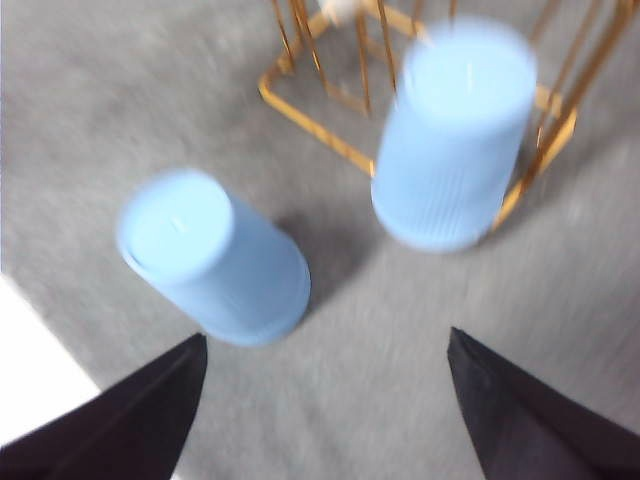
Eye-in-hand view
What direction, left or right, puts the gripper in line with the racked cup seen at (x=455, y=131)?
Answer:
Right
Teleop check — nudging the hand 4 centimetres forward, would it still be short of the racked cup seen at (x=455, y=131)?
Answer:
Yes
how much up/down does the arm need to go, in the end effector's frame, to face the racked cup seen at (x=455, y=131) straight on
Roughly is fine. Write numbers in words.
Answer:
Up: five centimetres
